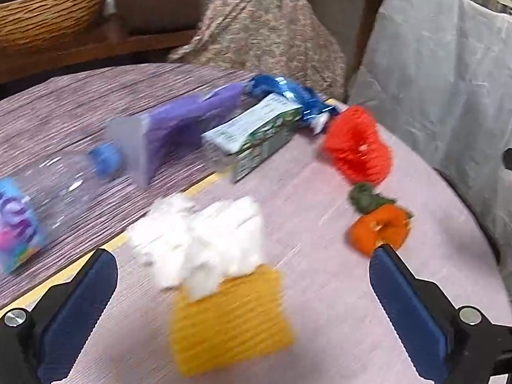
the blue wrapper @ <317, 112>-the white sheet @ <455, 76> closer to camera:
blue wrapper
estimated width of the white tissue @ <202, 248> (mm):
99
the white tissue @ <202, 248> distance from viewpoint (mm):
224
